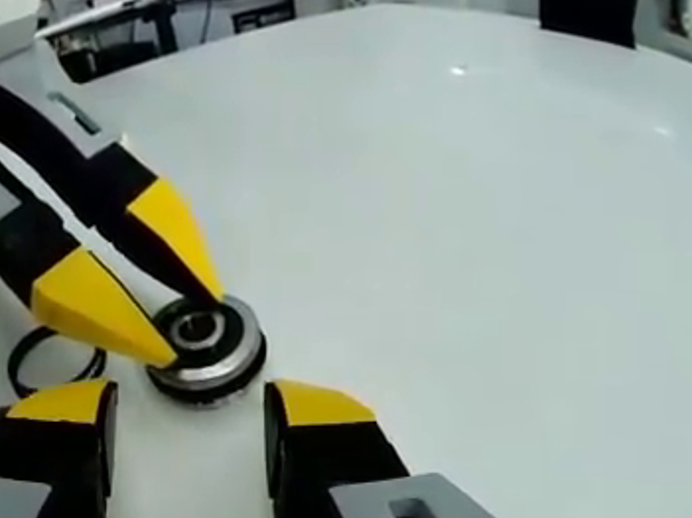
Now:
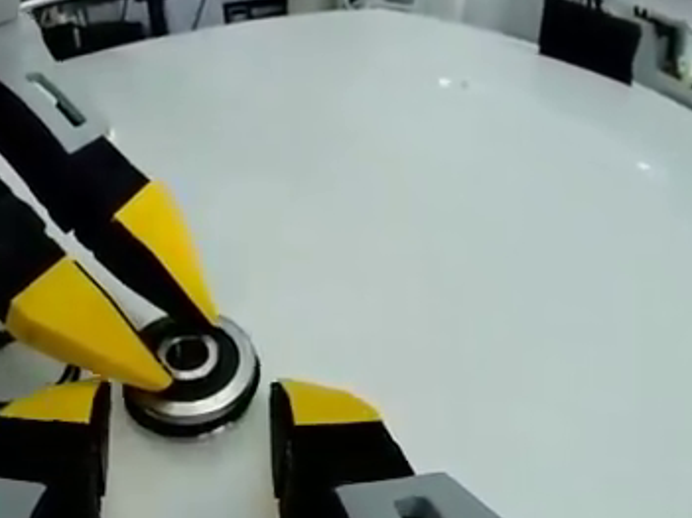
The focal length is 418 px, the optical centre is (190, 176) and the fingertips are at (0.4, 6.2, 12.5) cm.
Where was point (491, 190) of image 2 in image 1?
[491, 165]
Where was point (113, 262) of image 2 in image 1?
[128, 250]
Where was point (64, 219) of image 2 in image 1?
[84, 215]
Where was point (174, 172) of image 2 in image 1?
[186, 175]
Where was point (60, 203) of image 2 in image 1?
[80, 201]
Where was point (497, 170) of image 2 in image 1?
[498, 146]
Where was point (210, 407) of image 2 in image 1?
[218, 372]
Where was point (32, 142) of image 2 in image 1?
[53, 151]
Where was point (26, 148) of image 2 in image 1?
[48, 156]
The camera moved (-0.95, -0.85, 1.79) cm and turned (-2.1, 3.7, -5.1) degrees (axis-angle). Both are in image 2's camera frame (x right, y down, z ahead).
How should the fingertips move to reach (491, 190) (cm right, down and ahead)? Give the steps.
Match in image 1: (491, 165)
Lens distortion: significant, but it mostly cancels in the depth
Corrected for the turn = (491, 165) rotated by (2.1, -3.7, 5.1) degrees = (452, 175)
Disparity in x = 452 - 491 = -39 px
Pixels from centre = 452 - 190 = 262 px
Depth = (focal length * move right - pixels from centre * move ahead) / disparity = (418 * (-0.95) - 262 * 1.79) / (-39) = (-397.1 - 468.98) / (-39) = -866.08 / (-39) = 22.2 cm
Right of the camera ~ 19.8 cm
Down from the camera ~ 0.9 cm
Offset = (right, down, depth) - fingertips = (19.8, 0.9, 22.2) - (0.4, 6.2, 12.5) = (19.4, -5.3, 9.7) cm
If I closed now, would that point be between the fingertips? no
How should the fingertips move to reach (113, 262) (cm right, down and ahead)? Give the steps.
Match in image 1: (128, 250)
Lens distortion: small
Corrected for the turn = (128, 250) rotated by (2.1, -3.7, 5.1) degrees = (95, 228)
Disparity in y = 228 - 262 = -34 px
Pixels from centre = 228 - 176 = 52 px
Depth = (focal length * move down - pixels from centre * move ahead) / disparity = (418 * (-0.85) - 52 * 1.79) / (-34) = (-355.3 - 93.08) / (-34) = -448.38 / (-34) = 13.2 cm
Right of the camera = (x - centre x) * depth / focal length = (113 - 190) * 13.2 / 418 = -2.4 cm
Down from the camera = (y - centre y) * depth / focal length = (262 - 176) * 13.2 / 418 = 2.7 cm
Offset = (right, down, depth) - fingertips = (-2.4, 2.7, 13.2) - (0.4, 6.2, 12.5) = (-2.8, -3.5, 0.7) cm
If I closed now, would that point be between the fingertips? no
